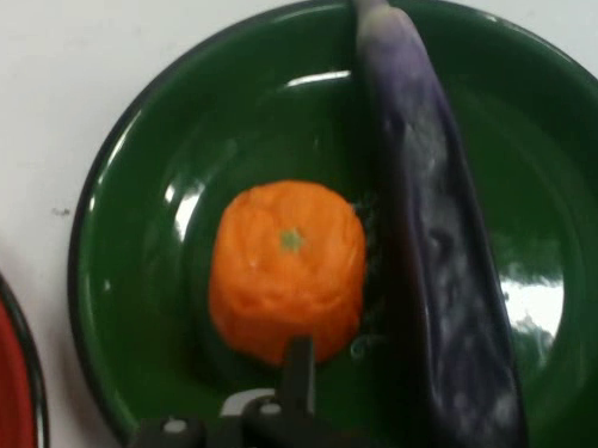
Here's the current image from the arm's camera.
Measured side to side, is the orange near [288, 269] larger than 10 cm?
No
